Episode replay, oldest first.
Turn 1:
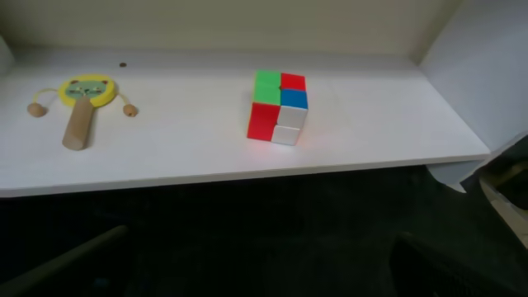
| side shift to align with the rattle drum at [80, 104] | Left: 17.7 centimetres |
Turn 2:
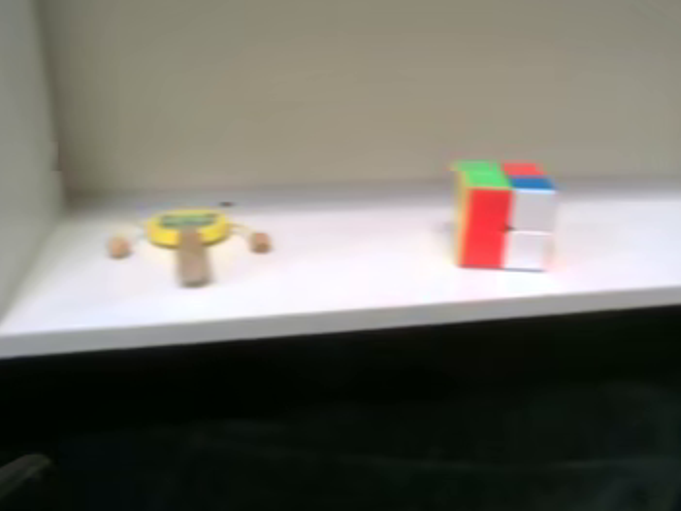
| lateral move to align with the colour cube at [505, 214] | Right: 7.4 centimetres |
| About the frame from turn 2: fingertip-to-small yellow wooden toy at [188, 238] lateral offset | Left: 10.8 centimetres |
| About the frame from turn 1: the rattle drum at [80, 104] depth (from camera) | 25.6 centimetres |
